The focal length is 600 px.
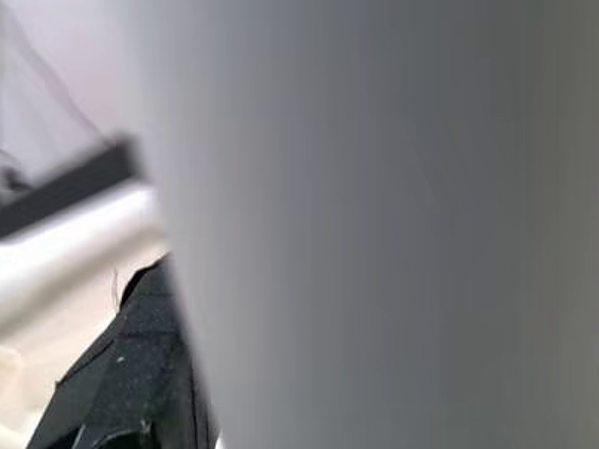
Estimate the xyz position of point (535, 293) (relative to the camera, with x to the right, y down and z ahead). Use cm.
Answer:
(2.0, 0.6, 5.1)

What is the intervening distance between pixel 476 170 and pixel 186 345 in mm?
42

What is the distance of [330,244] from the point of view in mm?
51

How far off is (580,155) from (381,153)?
0.015 metres

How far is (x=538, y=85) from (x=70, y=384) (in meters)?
0.058

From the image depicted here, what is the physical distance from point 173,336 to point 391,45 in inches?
1.79

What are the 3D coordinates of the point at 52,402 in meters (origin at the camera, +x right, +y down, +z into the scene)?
(-0.028, 0.020, 0.069)

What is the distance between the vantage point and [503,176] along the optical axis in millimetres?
46

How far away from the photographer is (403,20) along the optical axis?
42mm

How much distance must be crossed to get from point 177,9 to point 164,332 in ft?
0.137

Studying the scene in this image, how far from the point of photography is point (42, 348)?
0.324m

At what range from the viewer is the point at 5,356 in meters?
0.314

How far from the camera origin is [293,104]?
0.045 meters

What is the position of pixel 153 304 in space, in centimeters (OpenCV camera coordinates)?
(-1.9, 1.0, 7.8)

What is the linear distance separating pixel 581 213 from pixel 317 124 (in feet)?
0.074

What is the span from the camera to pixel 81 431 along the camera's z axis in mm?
64

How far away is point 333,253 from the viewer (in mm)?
51

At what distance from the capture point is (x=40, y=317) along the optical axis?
0.348m
